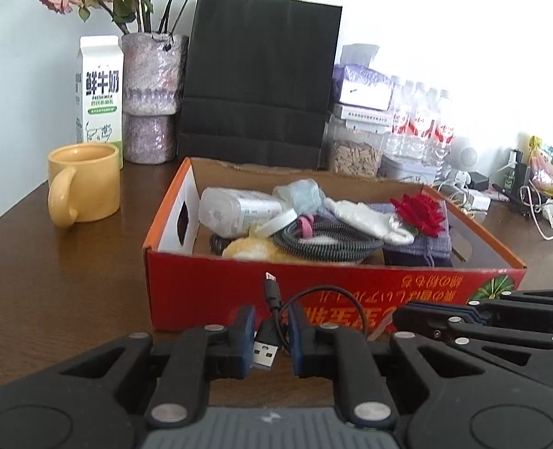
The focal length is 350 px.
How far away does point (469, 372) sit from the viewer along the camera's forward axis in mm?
72

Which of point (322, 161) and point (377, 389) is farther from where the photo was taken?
point (322, 161)

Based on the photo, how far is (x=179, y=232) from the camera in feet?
0.997

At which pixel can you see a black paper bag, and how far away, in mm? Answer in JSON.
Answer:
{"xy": [260, 79], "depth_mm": 558}

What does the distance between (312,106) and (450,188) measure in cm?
33.6

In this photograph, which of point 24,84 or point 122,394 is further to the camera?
point 24,84

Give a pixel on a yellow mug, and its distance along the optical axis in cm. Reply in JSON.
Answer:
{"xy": [84, 184], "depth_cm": 35.2}

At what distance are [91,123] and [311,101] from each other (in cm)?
37.5

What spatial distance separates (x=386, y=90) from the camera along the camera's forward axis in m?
0.562

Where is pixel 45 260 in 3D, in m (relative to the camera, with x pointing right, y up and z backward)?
(-0.232, -0.036, -0.293)

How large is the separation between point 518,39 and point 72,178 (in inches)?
39.07

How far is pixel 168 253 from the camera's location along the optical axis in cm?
21.1

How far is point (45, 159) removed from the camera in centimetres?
67.1

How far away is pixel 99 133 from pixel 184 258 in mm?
417

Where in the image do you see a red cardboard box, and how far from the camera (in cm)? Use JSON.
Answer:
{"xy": [228, 283], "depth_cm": 22.4}

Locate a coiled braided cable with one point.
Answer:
[323,237]

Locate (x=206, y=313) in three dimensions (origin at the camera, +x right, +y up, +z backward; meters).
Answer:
(-0.049, -0.062, -0.235)

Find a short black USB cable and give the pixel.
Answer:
(270, 335)

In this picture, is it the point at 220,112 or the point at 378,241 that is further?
the point at 220,112

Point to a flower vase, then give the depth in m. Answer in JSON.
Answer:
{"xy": [154, 93], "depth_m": 0.538}

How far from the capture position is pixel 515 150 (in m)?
0.755

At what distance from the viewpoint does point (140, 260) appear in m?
0.325

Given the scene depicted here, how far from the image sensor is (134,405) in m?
0.070
